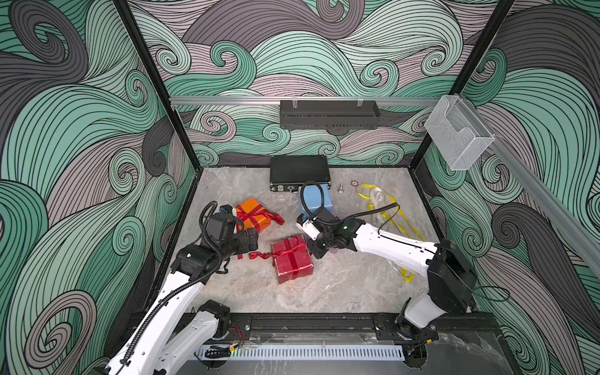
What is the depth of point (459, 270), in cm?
47.6
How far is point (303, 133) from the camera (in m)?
1.12
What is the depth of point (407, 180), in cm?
118.7
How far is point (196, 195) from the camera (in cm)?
111.7
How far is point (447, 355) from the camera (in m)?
0.71
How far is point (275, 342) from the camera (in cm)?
72.5
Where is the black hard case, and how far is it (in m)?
(293, 172), 1.161 m
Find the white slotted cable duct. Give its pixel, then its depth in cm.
(360, 352), 70.8 cm
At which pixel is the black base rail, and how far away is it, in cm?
(254, 322), 76.9 cm
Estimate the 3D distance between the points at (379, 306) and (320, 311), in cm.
20.8
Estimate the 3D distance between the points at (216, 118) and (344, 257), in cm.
83.9
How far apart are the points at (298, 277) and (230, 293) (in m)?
0.25
